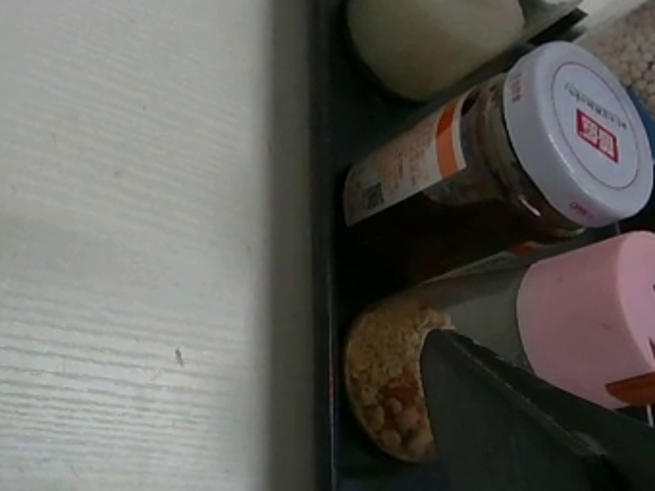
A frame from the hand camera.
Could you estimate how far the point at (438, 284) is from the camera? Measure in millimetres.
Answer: ~274 millimetres.
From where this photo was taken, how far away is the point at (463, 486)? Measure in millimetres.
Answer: ~128 millimetres.
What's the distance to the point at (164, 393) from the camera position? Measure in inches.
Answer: ~9.1 inches.
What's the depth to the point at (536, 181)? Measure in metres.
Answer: ~0.239 metres.
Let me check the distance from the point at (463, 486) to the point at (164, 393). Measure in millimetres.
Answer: ~127 millimetres.
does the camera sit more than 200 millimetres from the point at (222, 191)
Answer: Yes.
